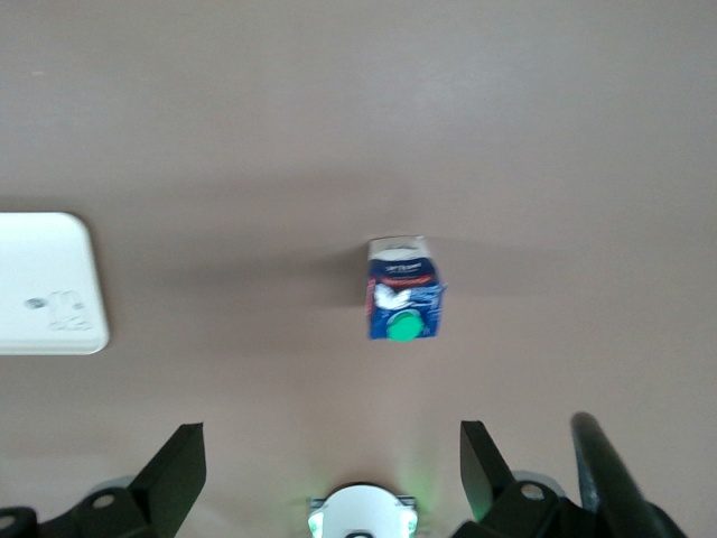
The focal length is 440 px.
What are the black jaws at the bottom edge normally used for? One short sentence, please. They are used to grip and pick up objects.
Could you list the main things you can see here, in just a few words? Small carton, white rounded-corner object, black gripper fingers, white domed device
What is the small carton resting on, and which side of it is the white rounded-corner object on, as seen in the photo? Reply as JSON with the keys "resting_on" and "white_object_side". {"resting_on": "a plain, pale surface", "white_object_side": "left"}
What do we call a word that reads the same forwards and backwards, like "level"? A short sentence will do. A word that reads the same both ways is called a palindrome.
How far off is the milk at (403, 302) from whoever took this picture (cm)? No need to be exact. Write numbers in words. Forty-three centimetres
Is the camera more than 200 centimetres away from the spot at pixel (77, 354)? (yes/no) No
